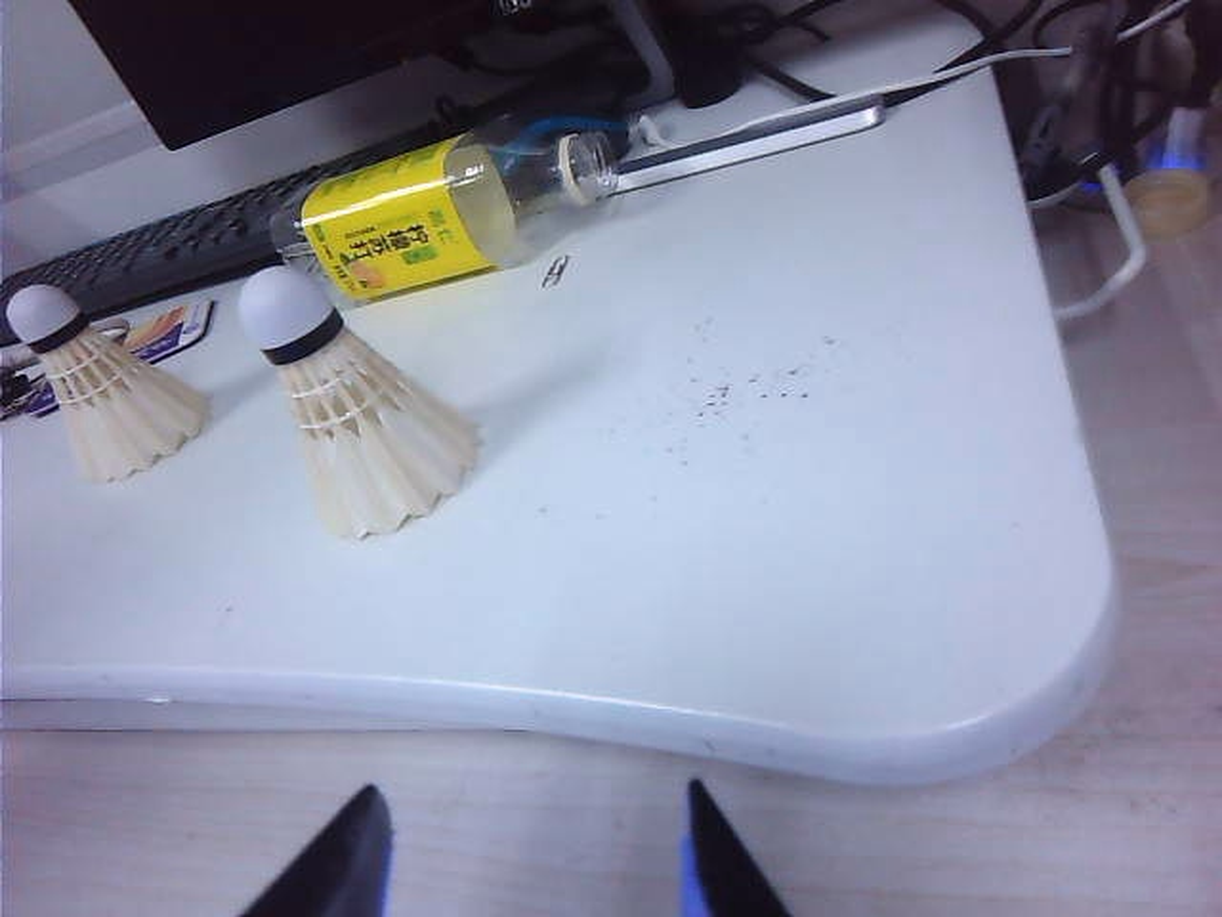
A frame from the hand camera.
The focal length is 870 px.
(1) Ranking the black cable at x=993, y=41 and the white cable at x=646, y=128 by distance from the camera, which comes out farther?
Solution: white cable
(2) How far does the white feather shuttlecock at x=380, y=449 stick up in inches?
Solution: 3.2
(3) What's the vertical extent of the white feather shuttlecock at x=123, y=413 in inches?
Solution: 3.1
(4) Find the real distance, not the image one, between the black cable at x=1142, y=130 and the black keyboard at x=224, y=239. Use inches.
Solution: 20.5
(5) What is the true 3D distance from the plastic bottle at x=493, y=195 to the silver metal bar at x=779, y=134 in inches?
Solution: 5.4
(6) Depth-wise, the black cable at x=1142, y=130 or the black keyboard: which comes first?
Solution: black cable
